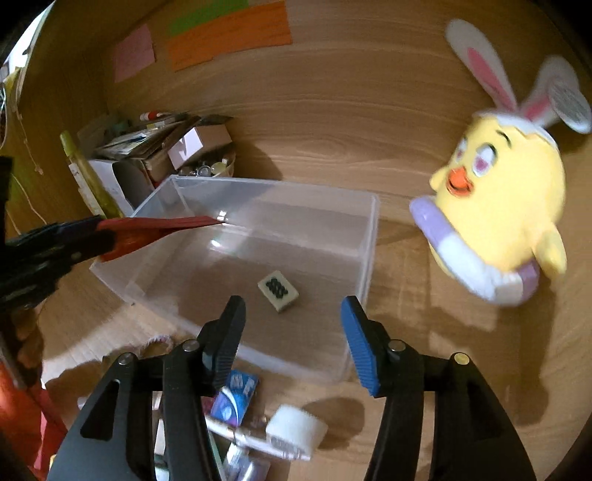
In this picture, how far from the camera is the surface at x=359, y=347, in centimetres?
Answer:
Approx. 8.3 cm.
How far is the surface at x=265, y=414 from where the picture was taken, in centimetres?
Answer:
Approx. 14.7 cm.
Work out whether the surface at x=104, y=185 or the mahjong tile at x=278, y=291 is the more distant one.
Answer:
The surface at x=104, y=185.
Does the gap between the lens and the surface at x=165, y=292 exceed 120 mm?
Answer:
Yes.
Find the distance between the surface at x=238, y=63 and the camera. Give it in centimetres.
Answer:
Approx. 22.8 cm.
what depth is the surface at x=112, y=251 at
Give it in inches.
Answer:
Approx. 5.7 in.
